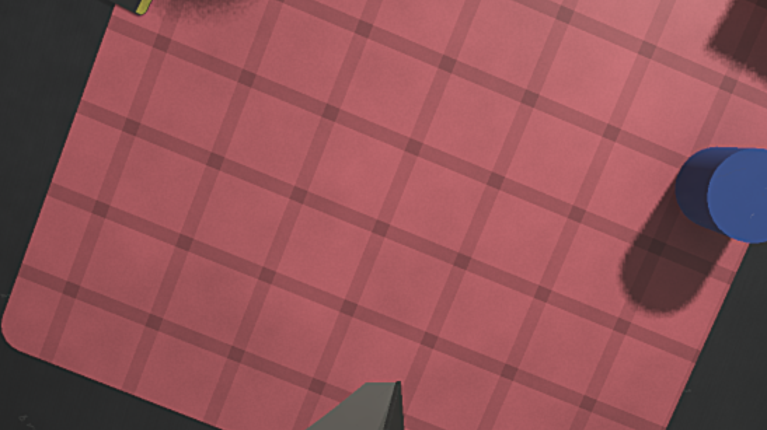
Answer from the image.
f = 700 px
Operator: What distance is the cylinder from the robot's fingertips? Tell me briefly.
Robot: The distance separating the cylinder from the fingertips is 11.7 centimeters.
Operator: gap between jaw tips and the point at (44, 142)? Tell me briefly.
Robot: The separation between the fingertips and the point at (44, 142) measures 25.7 centimeters.
